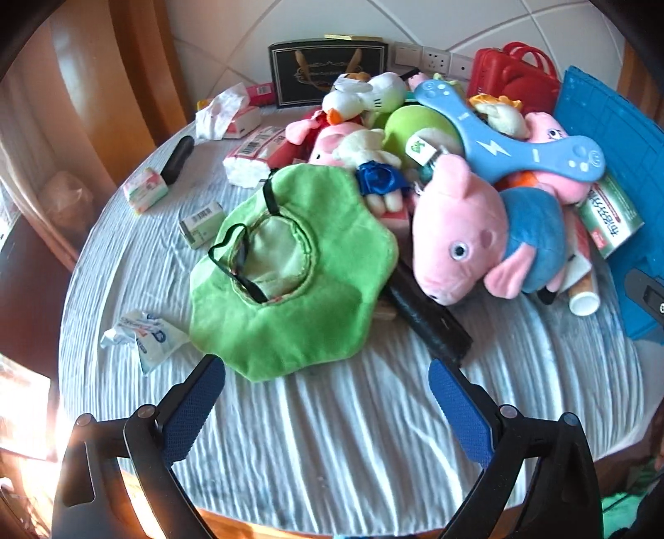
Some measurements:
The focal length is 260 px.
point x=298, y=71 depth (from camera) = 0.438 meters
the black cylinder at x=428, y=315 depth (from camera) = 0.203 meters
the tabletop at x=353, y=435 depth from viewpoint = 0.185 meters
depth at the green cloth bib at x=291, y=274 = 0.223 meters
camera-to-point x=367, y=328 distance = 0.208 meters
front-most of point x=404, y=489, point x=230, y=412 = point x=404, y=489
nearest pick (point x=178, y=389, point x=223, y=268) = point x=178, y=389
